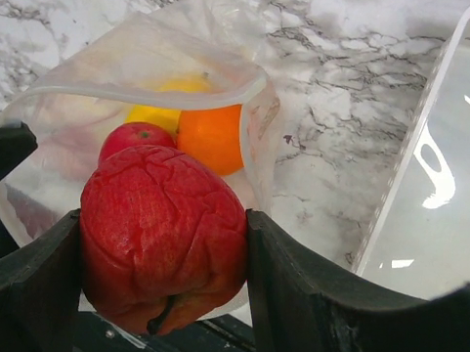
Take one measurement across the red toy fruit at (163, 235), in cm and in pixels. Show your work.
Physical size: about 6.5 cm
Edge pixels: (163, 147), (163, 333)
Apparent size = 333 - 147 = 186 px
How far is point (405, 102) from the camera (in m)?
0.358
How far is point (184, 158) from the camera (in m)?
0.142
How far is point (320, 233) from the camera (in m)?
0.397
